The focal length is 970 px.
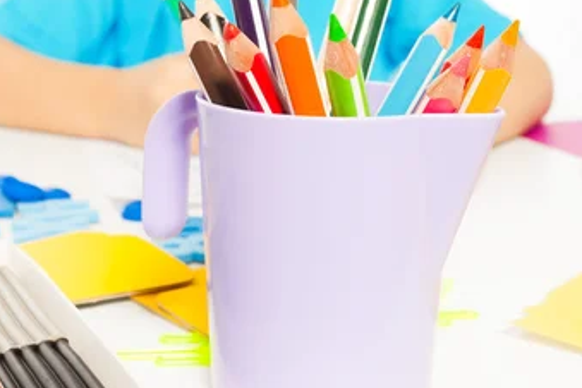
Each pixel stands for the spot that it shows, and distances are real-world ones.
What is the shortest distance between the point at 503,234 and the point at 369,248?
23 centimetres

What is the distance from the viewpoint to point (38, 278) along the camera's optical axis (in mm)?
323

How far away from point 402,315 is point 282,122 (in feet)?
0.22

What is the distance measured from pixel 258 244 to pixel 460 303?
0.48ft

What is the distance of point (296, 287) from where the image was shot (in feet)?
0.89

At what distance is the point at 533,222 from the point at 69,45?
0.61 meters

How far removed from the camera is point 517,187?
0.59 m

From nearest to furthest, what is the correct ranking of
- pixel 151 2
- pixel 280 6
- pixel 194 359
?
pixel 280 6, pixel 194 359, pixel 151 2

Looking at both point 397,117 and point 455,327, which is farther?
point 455,327

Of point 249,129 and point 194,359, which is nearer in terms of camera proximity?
point 249,129

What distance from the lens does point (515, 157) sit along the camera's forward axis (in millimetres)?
675

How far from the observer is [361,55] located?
302mm

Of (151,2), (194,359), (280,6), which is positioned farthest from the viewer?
(151,2)

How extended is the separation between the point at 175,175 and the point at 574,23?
1519 millimetres

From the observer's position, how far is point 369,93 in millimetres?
319

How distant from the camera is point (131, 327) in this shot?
14.3 inches

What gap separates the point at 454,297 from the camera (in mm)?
398

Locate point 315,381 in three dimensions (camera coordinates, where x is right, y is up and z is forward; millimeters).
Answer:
(7, -53, 276)

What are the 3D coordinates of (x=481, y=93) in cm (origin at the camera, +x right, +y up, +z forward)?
(5, 3, 27)

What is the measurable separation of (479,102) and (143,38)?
0.87m

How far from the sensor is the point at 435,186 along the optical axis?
27 cm

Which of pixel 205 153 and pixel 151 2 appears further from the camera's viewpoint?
pixel 151 2

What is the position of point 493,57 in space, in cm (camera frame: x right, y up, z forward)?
(6, 4, 27)
